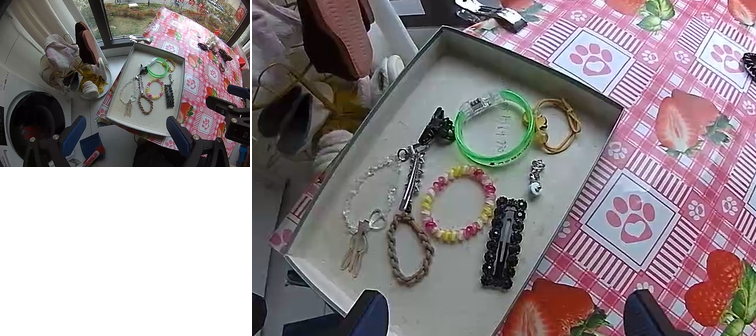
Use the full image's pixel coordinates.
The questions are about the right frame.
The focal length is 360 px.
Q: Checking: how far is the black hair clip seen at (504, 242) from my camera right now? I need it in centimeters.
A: Close to 31.3 cm.
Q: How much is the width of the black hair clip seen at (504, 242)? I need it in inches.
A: About 1.2 in, judging by the image.
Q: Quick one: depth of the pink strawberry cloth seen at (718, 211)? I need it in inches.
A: The pink strawberry cloth seen at (718, 211) sits about 12.2 in away.
